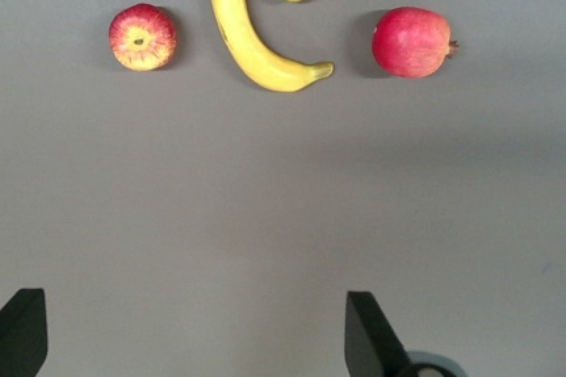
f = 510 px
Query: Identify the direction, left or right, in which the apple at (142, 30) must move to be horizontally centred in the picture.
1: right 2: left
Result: 1: right
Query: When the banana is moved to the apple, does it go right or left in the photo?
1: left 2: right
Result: 1: left
